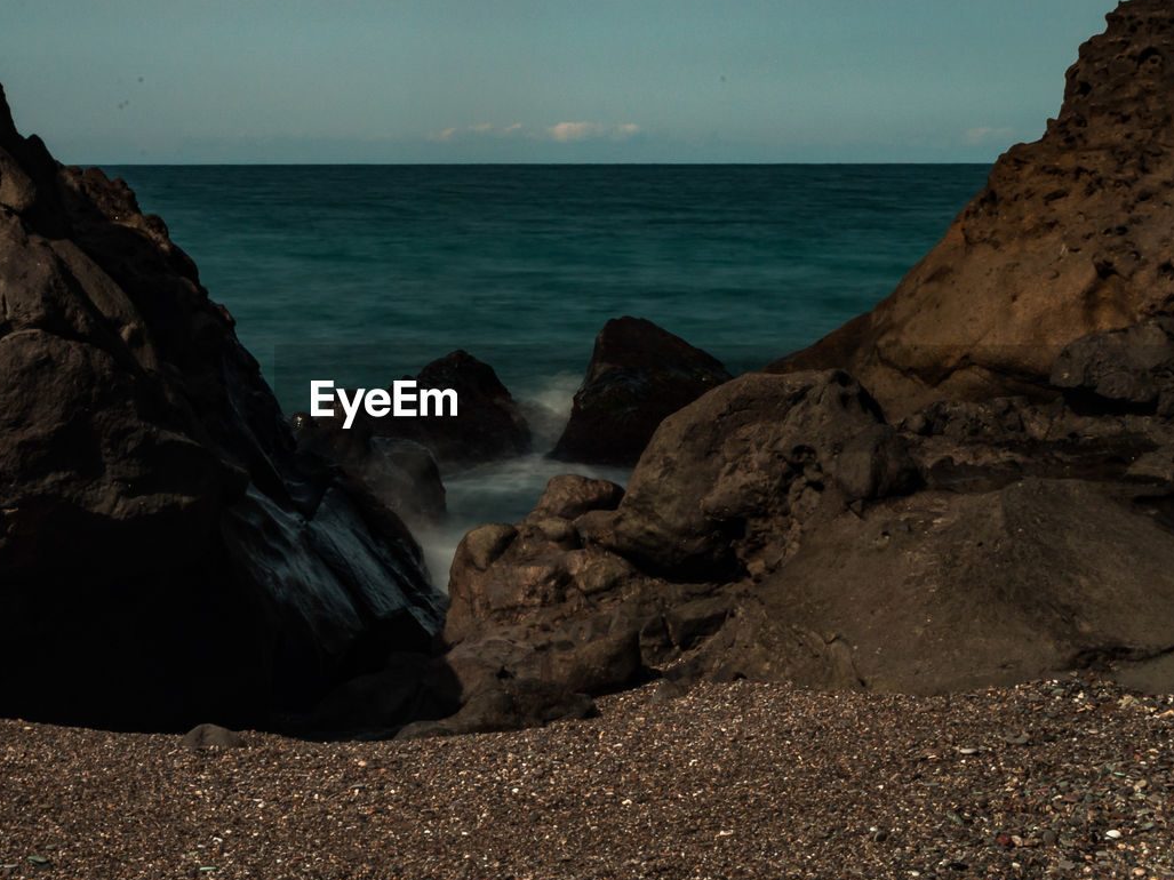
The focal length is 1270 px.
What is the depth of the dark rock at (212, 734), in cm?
526.2
